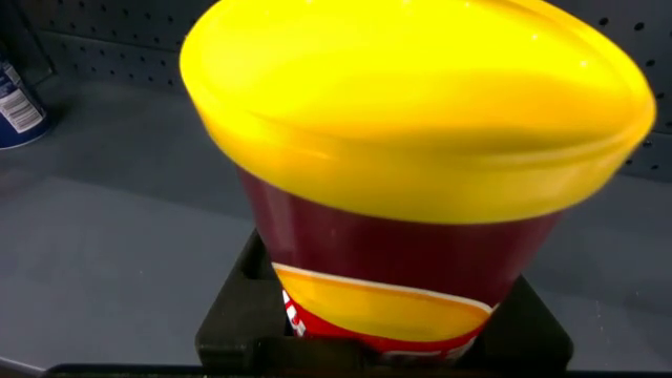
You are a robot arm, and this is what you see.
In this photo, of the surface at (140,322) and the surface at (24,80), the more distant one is the surface at (24,80).
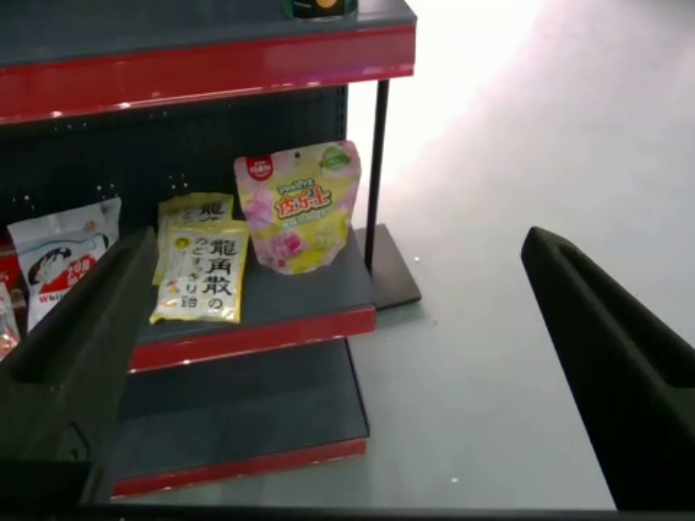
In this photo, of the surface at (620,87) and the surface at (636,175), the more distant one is the surface at (620,87).
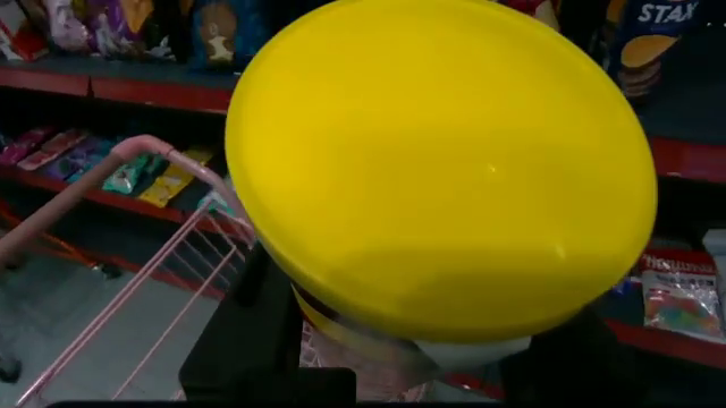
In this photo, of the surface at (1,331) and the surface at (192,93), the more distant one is the surface at (1,331).
